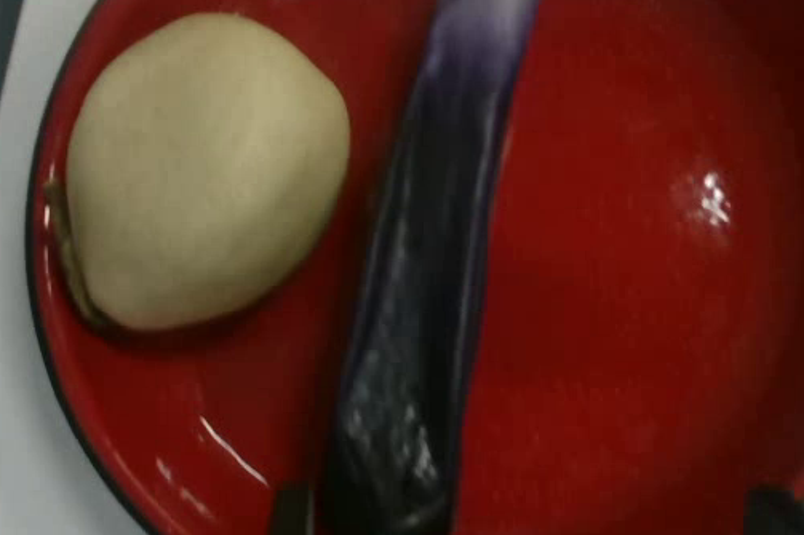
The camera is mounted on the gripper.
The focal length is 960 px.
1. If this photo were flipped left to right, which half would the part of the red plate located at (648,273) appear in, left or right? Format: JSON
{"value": "left"}
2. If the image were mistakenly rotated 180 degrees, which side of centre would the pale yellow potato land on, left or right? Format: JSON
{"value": "right"}
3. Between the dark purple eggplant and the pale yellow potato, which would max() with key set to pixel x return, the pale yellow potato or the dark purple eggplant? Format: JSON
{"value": "the dark purple eggplant"}
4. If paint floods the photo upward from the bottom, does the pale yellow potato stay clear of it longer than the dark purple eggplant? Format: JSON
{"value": "yes"}
